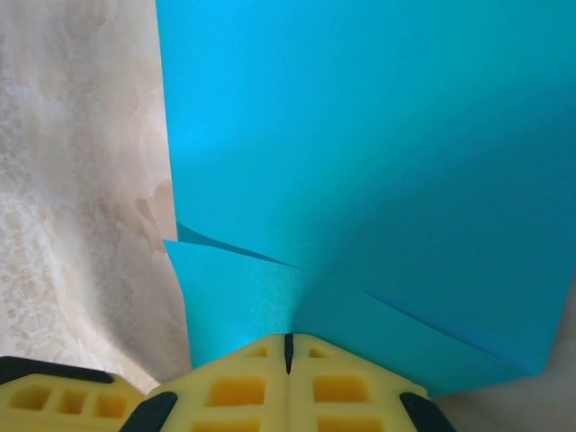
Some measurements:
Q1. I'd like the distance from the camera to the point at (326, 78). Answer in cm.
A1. 7.1

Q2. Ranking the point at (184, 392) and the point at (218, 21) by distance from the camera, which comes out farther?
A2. point at (218, 21)

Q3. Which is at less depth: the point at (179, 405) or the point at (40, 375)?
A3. point at (179, 405)

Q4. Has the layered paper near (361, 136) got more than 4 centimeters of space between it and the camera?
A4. Yes.

